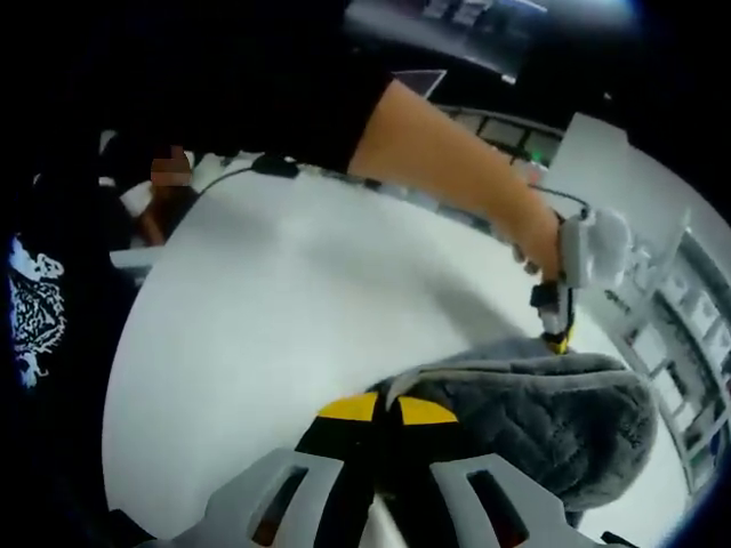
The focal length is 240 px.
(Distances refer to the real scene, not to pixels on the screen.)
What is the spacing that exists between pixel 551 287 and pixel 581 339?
38.3cm

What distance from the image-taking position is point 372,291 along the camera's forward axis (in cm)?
22.6

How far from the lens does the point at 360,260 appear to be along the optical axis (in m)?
0.264

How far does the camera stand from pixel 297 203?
0.327 meters

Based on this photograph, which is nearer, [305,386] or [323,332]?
[305,386]

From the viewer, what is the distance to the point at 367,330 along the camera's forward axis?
181 mm

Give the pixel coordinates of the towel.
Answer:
[548, 417]

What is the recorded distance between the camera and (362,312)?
19.6cm

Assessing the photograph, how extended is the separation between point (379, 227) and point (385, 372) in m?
0.269

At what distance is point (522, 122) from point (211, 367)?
4.465 m

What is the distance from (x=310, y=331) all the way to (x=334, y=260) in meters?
0.102

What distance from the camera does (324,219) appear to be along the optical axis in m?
0.316

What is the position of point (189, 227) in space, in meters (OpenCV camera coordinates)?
(-0.191, -0.057, 0.180)

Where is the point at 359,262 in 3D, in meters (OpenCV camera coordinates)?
(-0.024, -0.025, 0.261)

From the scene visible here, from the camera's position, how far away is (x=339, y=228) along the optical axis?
0.311 meters

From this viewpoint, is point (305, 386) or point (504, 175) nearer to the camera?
point (305, 386)

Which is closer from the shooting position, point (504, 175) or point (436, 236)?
point (504, 175)

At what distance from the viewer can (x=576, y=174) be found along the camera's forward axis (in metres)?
1.792
